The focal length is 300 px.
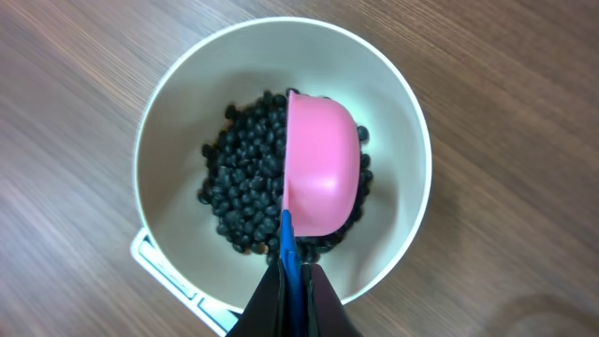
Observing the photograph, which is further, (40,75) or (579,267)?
(40,75)

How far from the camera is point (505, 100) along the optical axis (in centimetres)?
25.1

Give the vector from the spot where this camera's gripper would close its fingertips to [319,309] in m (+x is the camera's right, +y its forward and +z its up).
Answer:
(0.005, -0.030, 0.004)

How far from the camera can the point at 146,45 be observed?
0.30 meters

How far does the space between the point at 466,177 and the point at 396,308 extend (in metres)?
0.12

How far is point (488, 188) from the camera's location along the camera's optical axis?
0.25 metres

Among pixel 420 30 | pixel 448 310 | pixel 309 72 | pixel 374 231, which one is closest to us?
pixel 374 231

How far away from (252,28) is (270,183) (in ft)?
0.32

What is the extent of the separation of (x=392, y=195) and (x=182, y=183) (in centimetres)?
14.1

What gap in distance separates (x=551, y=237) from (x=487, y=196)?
0.06 metres

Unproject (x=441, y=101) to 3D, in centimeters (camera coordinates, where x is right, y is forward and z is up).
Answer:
(12.4, 25.8, 5.7)

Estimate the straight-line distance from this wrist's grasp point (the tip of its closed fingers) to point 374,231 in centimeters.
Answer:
10.8

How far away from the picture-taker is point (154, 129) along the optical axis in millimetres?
187

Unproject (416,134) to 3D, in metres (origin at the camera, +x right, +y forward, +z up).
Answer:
(0.065, 0.162, 0.018)

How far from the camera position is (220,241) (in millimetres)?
214

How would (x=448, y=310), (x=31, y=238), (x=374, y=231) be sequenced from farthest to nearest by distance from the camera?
(x=31, y=238) > (x=448, y=310) > (x=374, y=231)

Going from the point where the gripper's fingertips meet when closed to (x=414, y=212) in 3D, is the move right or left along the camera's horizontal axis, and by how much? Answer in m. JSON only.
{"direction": "right", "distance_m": 0.062}

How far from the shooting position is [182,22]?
0.973 ft

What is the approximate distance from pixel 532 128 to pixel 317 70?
0.610 feet

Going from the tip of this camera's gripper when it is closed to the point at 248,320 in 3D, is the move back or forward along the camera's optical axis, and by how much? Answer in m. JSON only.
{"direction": "back", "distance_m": 0.034}

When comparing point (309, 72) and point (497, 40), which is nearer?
point (309, 72)

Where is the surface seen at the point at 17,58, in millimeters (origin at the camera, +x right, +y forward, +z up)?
(-295, 318, 116)

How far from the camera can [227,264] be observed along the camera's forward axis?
7.81 inches

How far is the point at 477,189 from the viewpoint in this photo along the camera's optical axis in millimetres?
249

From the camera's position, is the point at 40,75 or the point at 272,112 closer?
the point at 272,112

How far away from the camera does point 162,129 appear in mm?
192

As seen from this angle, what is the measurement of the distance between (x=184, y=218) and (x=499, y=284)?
0.813 feet
